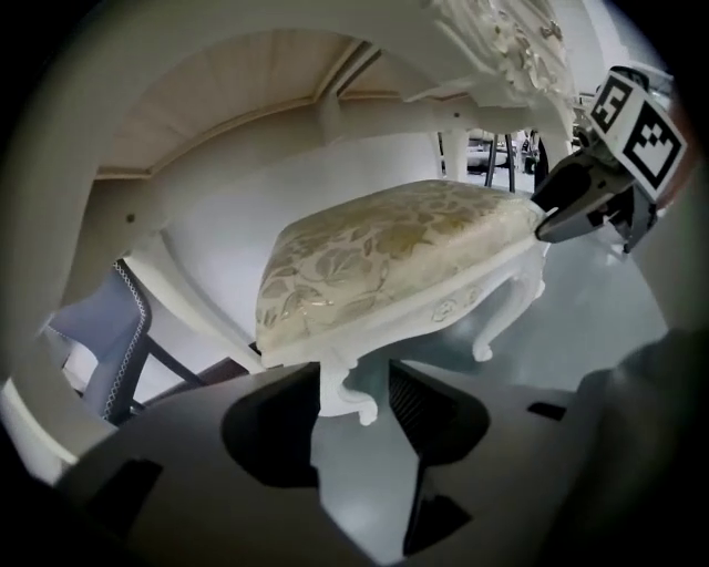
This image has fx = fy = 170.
the spot at [360, 259] vs the spot at [206, 238], which is further away

spot at [206, 238]

Camera distance of the spot at [388, 186] (cm)? Number only.

48.4

For this image, determine the depth of the spot at [284, 167]. Report lengths in cm. Number only.

33.6

How far off is the spot at [215, 349] from whoever took this picture (cm)? Number only.

41.7

Where along the depth axis is the spot at [443, 141], counting from the camera (cm)? Number only.

41.8

Depth of the spot at [310, 177] from the viewer (cm)? Number only.

37.6

